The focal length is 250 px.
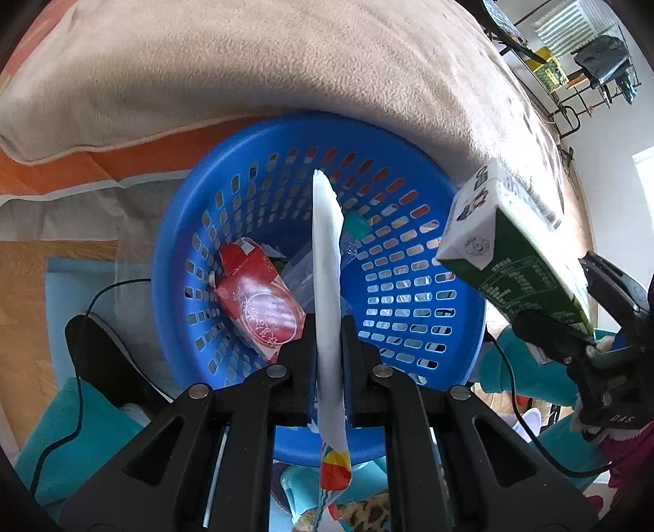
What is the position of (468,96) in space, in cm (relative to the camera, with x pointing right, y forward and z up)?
(11.4, 15.0, 13.2)

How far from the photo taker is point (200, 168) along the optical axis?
13.0cm

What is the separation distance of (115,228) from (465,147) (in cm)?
46.7

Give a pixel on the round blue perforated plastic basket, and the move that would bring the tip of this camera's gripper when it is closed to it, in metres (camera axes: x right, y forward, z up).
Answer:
(408,310), offset (0.093, 0.144, -0.025)

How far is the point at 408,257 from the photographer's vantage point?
10.81 inches

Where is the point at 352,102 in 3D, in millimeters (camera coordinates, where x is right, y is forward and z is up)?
(13, 113, 82)

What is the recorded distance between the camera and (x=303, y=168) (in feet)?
0.689

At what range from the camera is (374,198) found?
0.257 metres

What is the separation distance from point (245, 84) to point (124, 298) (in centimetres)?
37.8

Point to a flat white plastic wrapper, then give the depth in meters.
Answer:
(327, 262), 0.112 meters

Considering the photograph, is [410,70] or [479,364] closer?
[410,70]

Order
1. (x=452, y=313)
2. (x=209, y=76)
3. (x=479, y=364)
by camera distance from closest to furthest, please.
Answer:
(x=209, y=76) → (x=452, y=313) → (x=479, y=364)

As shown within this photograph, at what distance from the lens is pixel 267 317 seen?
259 millimetres

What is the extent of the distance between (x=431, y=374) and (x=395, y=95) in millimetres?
222

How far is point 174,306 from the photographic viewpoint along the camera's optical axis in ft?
0.391

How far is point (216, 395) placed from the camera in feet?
0.227

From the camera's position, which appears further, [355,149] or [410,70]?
[355,149]

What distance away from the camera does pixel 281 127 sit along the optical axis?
0.143 m

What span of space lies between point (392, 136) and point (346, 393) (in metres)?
0.161
